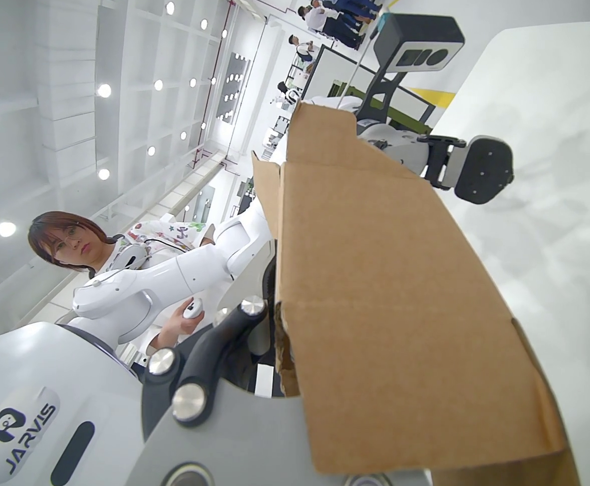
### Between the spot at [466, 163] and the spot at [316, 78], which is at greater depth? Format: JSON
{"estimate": "spot at [316, 78]"}

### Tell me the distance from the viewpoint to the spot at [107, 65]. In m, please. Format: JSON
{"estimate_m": 3.80}

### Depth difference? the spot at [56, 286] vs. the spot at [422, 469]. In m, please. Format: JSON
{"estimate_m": 3.85}

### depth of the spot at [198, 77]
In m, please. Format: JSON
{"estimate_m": 5.82}

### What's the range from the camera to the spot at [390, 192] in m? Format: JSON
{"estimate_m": 0.11}

